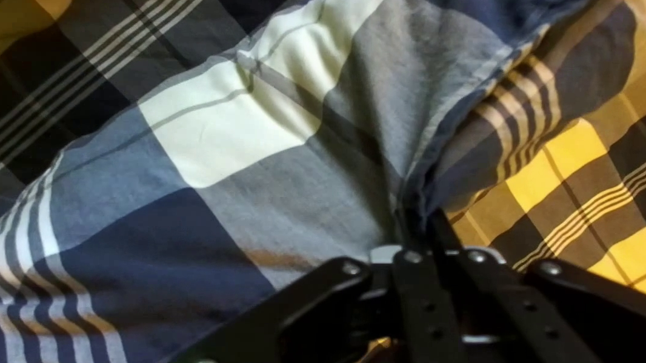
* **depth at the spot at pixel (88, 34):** 20.5 inches
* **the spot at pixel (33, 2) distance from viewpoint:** 20.8 inches
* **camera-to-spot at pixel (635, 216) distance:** 28.6 inches
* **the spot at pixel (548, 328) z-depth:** 3.5 inches
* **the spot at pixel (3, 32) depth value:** 20.9 inches
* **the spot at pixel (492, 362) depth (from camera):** 3.4 inches
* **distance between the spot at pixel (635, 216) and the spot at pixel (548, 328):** 31.3 inches
